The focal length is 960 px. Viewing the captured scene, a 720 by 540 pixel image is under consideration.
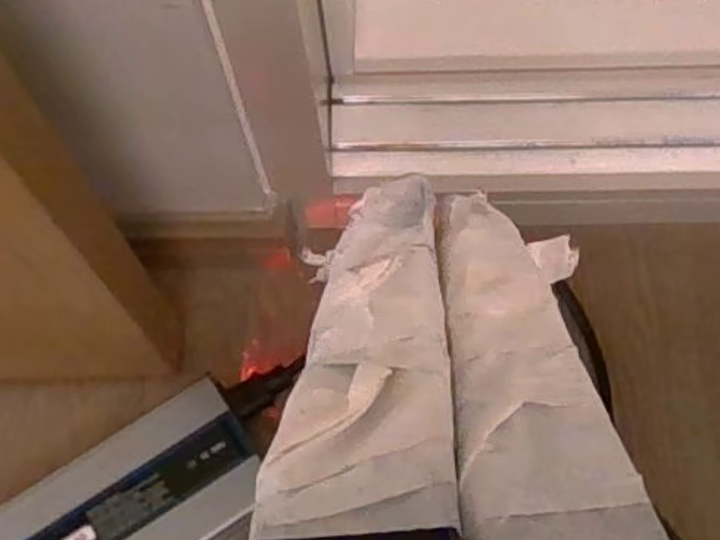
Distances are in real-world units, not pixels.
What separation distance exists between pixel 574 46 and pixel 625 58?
0.04 m

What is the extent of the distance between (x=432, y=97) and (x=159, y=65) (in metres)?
0.26

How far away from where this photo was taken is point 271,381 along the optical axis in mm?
709

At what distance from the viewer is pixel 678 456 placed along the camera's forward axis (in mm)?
690

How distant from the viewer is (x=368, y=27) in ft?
2.56

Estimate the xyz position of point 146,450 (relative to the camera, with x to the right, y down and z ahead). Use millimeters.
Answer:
(-146, 123, 655)

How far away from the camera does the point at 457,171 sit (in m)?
0.73

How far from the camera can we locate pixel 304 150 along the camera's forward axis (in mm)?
665

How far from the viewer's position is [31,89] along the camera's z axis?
1.893 ft

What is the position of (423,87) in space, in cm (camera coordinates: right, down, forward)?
(5.0, -14.5, 75.8)

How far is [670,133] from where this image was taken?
2.424 ft

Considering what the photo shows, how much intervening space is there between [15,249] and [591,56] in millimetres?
473

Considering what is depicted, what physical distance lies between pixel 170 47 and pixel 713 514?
0.48 m

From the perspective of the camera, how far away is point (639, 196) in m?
0.75

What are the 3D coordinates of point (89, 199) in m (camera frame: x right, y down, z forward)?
(-0.158, -0.042, 0.557)

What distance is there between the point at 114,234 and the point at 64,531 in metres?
0.20

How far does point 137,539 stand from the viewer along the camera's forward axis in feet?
2.06
